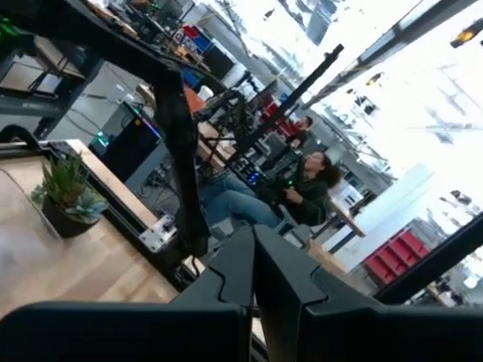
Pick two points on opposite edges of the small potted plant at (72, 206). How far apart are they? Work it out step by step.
Actual size ≈ 12.5 cm
Edges: (50, 167), (85, 230)
Size in pixels = √((85 − 50)² + (230 − 167)²) = 72 px
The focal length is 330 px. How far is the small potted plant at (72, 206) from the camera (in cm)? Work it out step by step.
Distance from the camera = focal length × actual size / size in pixels = 330 × 12.5 / 72 = 57.3 cm
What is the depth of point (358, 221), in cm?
471.3
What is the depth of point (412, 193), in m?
4.53
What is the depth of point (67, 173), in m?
0.56
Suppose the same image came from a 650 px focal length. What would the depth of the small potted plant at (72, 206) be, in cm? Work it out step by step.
Distance from the camera = focal length × actual size / size in pixels = 650 × 12.5 / 72 = 112.8 cm
